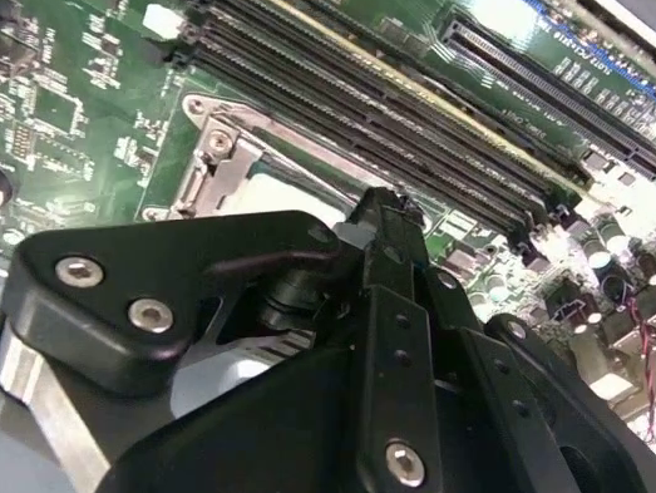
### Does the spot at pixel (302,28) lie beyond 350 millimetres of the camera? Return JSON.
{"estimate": false}

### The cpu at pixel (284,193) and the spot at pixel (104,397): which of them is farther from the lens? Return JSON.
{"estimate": "cpu at pixel (284,193)"}

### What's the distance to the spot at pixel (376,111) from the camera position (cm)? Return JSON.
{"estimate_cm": 16.8}

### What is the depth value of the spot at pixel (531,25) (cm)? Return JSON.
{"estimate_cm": 14.7}

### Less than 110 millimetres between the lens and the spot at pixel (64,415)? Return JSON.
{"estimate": true}

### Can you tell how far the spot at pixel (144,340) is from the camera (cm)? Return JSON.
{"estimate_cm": 6.7}

